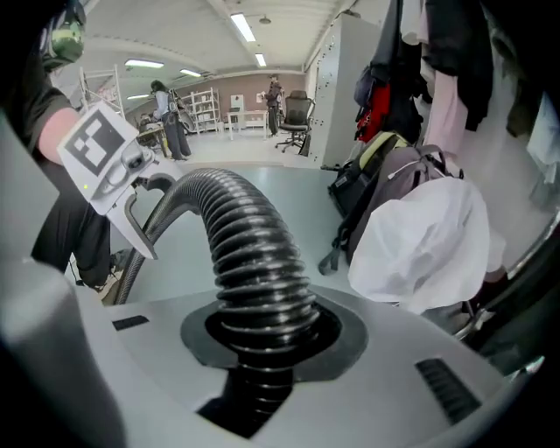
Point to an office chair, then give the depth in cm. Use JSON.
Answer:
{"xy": [297, 108], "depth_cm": 218.2}

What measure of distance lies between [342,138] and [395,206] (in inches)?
55.07

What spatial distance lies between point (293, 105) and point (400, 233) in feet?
9.999

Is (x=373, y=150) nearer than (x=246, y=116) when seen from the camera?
Yes

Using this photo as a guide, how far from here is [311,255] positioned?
463 millimetres

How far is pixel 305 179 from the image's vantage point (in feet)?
2.892

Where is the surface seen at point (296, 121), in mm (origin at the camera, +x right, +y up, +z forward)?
(390, 2015, 2319)

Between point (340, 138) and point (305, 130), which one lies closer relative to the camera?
point (340, 138)

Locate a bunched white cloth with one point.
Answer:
(428, 235)

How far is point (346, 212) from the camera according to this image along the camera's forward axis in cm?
57.6

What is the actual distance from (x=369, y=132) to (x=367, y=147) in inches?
15.77

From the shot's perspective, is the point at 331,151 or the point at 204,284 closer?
the point at 204,284

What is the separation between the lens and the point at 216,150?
2579mm

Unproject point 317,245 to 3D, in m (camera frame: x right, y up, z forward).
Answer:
(0.155, -0.098, 0.495)

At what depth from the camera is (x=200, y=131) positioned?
4.840 meters

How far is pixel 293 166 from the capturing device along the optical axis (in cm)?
189.7

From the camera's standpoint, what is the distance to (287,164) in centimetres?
197.4

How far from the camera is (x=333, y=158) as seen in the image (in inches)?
53.16

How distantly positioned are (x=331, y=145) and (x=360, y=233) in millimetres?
1261
